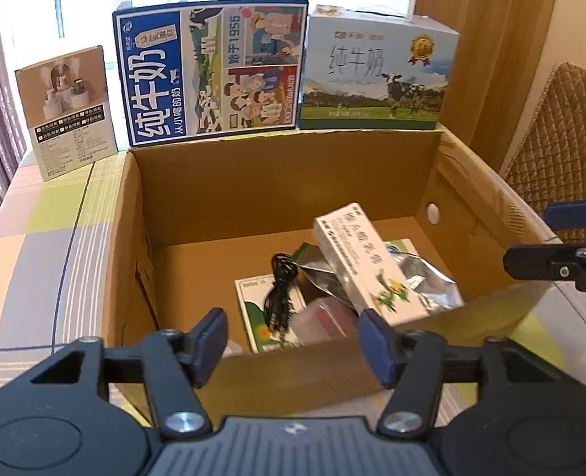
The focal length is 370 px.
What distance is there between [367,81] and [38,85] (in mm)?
499

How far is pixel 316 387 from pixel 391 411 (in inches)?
7.37

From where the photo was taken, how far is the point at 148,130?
0.525 metres

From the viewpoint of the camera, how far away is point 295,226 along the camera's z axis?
1.395 ft

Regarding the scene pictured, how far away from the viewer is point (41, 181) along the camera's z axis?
0.462 metres

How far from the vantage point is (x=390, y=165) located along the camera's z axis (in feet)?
1.286

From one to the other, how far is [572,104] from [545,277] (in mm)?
853

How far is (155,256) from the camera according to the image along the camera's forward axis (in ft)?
1.256

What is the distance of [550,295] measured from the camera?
38.1cm

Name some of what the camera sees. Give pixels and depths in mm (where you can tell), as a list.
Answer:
- carton (282,168): 362 mm
- foil bag (426,278): 304 mm
- black cable (280,293)

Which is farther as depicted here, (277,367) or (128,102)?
(128,102)

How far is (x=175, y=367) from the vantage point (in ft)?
0.266

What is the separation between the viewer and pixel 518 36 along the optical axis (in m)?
0.728

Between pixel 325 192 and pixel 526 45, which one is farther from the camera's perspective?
pixel 526 45

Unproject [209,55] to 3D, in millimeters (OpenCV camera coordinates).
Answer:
(-118, -258, 472)

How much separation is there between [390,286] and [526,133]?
884 mm

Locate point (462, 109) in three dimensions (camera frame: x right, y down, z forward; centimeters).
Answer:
(43.4, -32.5, 84.2)

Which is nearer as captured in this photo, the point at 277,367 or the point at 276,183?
the point at 277,367
